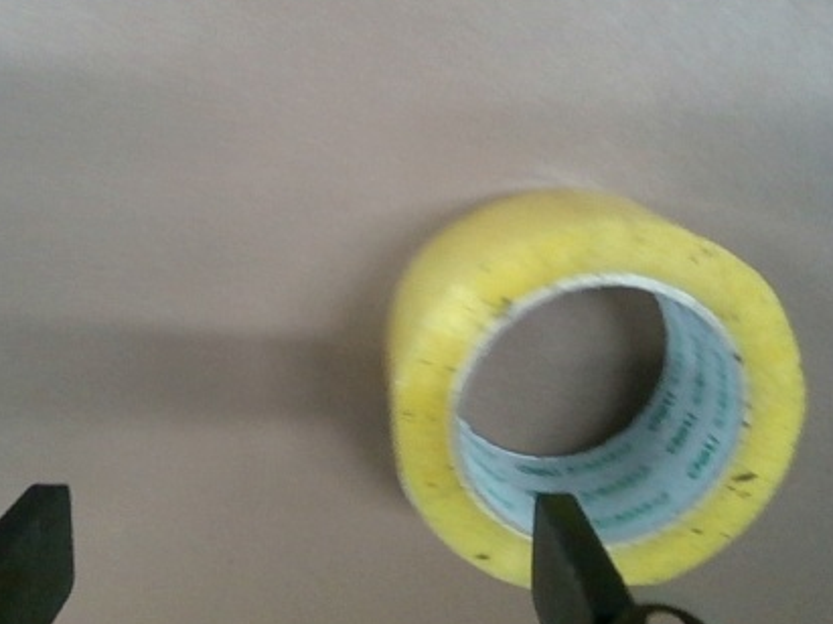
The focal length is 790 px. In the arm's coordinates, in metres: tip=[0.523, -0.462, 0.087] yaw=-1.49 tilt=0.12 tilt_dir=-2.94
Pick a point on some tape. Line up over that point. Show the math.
Tape: pixel (677, 483)
Spot straight below the gripper: (317, 370)
Gap right in the picture ~ 0.105 m
Gap up in the picture ~ -0.023 m
Picture right, in the arm's axes = (cos(yaw), sin(yaw)) = (cos(-1.49), sin(-1.49)) = (0.081, -0.997)
Picture up, in the arm's axes = (-sin(yaw), cos(yaw)) = (0.997, 0.081)
Move = gap right * picture right + gap up * picture up = 0.105 * (0.081, -0.997) + (-0.023) * (0.997, 0.081) = (-0.014, -0.107) m
Target = tip + move = (0.523, -0.462) + (-0.014, -0.107) = (0.509, -0.569) m
Distance to move = sqrt((-0.014)**2 + (-0.107)**2) = 0.108 m
Lined up before the move (within 0.02 m)? 0.108 >= 0.02, so no
